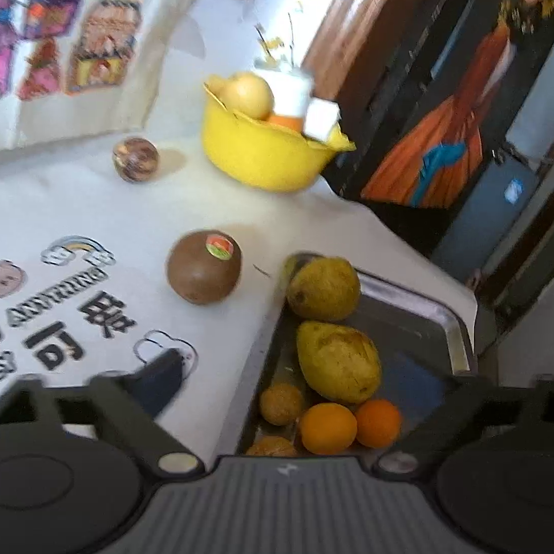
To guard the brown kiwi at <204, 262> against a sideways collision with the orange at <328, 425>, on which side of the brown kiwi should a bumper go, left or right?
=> right
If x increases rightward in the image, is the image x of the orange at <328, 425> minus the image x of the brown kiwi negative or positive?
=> positive
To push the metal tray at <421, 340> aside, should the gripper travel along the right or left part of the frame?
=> right
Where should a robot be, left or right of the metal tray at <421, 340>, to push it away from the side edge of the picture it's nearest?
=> right
